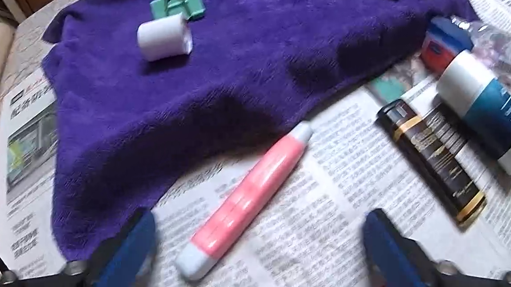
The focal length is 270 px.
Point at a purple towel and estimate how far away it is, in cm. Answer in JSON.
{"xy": [302, 30], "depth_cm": 18.8}
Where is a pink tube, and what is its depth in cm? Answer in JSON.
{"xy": [210, 243], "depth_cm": 10.1}
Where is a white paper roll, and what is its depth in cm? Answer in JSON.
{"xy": [168, 36], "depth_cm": 16.0}
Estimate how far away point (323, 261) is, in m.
0.11
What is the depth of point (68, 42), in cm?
15.7
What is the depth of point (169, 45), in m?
0.16
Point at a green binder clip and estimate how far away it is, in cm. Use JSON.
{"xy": [186, 2], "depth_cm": 20.0}
